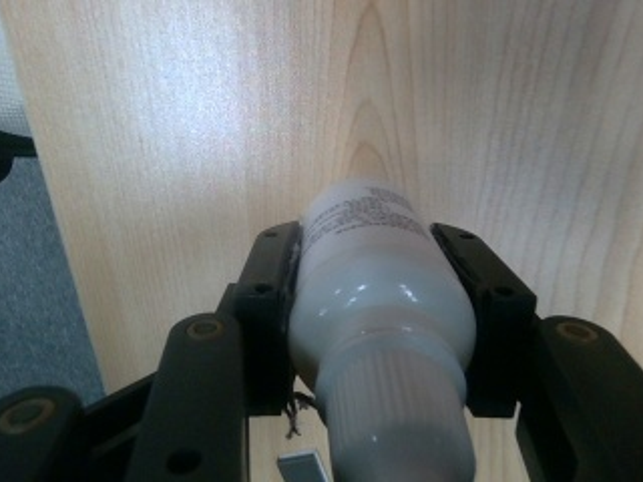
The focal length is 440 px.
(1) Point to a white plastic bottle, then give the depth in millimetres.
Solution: (368, 292), 70 mm
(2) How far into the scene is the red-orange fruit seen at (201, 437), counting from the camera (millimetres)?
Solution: No red-orange fruit in this image
